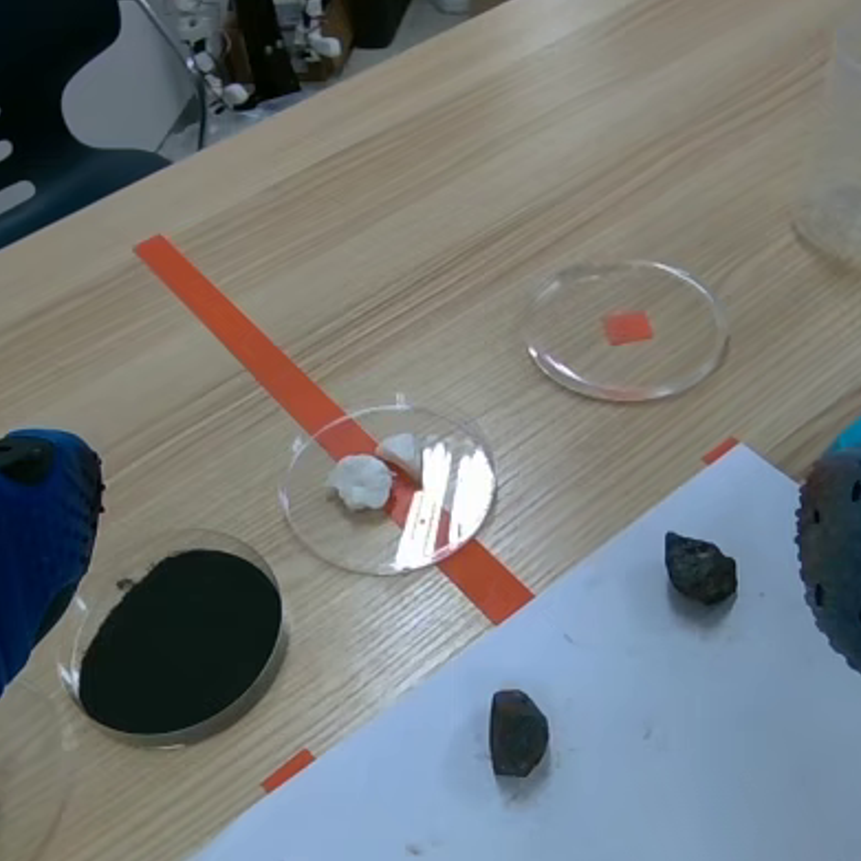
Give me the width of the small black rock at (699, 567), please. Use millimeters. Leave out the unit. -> 22
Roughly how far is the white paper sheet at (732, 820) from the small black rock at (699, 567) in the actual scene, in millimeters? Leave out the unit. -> 82
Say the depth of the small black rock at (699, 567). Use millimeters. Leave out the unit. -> 298
